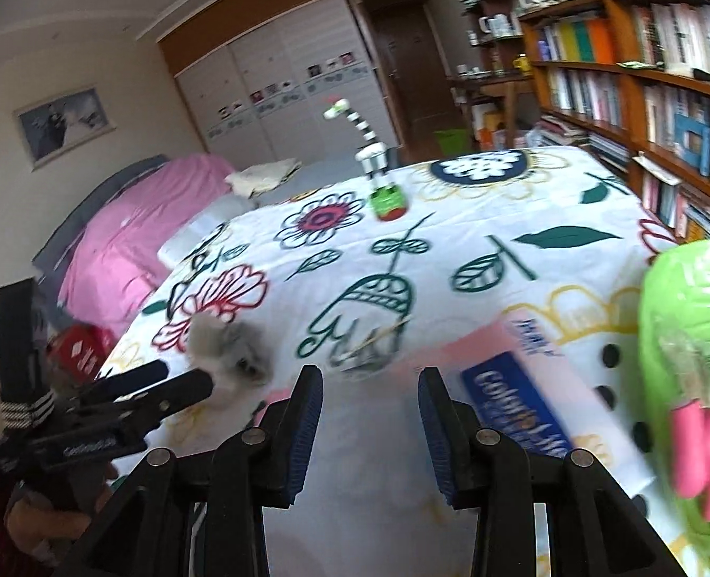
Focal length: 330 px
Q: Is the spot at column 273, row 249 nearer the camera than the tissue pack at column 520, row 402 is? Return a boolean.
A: false
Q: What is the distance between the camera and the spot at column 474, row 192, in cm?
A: 38.6
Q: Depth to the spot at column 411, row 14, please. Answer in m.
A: 3.643
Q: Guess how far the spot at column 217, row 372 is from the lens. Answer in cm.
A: 26.4
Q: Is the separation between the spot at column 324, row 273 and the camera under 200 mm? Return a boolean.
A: false
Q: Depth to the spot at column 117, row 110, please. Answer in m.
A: 2.169
